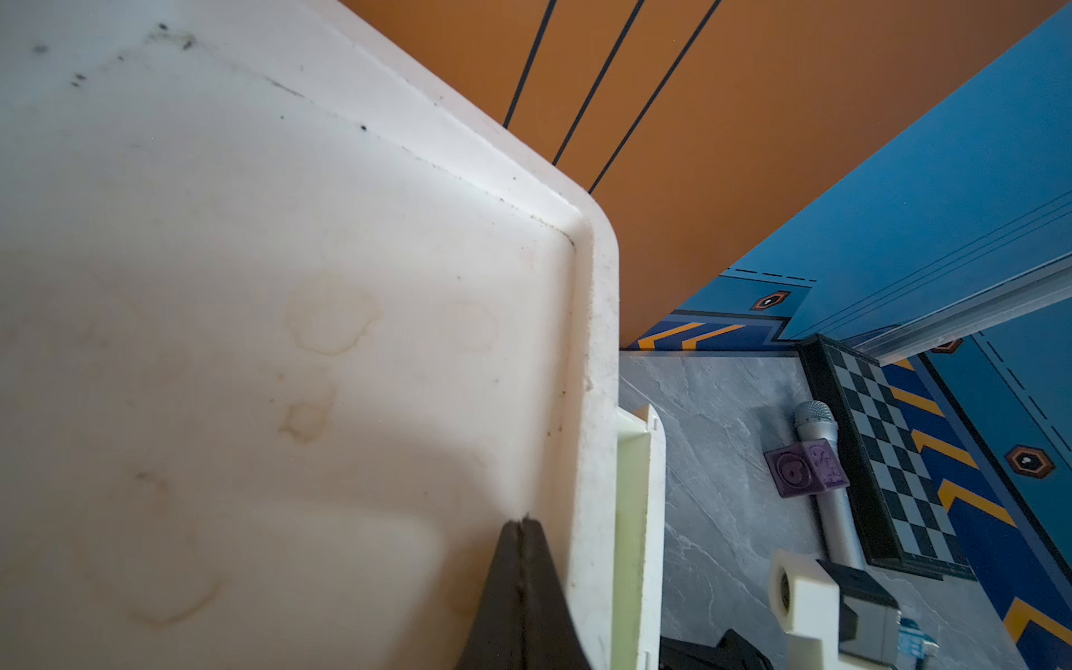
[request] The purple cube @ (805,466) lands on which side, left or right, if the image is flipped top-to-bottom?
A) right B) left
[reply] A) right
[request] To reach the purple cube @ (805,466) from the image centre, should the gripper move towards or away from the image's right edge?
A) away from B) towards
[reply] B) towards
